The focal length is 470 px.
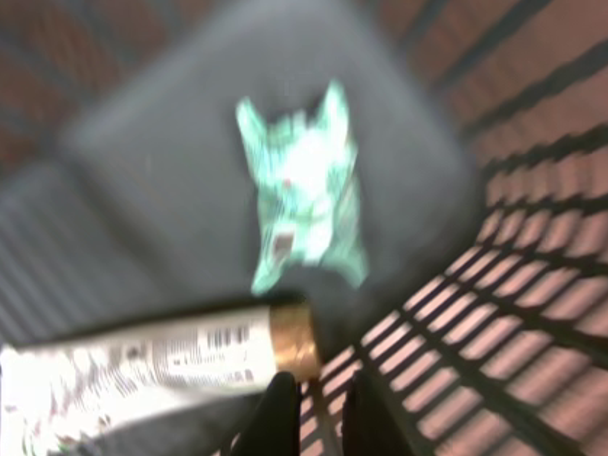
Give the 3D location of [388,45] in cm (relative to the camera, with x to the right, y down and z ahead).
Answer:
(5.9, -12.6, 32.5)

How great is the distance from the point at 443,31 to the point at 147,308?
10.14 inches

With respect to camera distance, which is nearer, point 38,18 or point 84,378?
point 38,18

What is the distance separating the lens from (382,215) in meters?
0.330

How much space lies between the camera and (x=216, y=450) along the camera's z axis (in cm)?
32.6

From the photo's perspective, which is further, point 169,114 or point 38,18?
point 169,114

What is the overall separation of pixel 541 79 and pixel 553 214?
0.226 feet

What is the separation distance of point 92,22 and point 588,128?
255 mm

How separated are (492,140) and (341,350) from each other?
0.168m

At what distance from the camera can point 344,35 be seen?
1.092ft

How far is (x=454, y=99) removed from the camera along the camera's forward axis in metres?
0.305

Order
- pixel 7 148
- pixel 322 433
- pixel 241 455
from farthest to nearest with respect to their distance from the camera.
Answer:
pixel 7 148, pixel 322 433, pixel 241 455

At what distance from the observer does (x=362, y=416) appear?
72mm

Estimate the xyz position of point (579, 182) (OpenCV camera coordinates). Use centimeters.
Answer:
(13.4, -2.2, 22.4)

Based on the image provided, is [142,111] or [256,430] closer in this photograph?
[256,430]

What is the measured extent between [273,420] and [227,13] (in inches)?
12.25

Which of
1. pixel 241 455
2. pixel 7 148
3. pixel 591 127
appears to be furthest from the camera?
pixel 7 148

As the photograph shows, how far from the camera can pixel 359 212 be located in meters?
0.328

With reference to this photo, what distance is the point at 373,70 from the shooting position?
0.333m

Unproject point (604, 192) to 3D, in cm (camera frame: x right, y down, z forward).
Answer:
(13.6, -1.6, 20.8)

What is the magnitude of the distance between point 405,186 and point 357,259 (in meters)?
0.062

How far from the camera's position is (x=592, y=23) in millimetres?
181

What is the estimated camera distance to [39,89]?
0.269 m
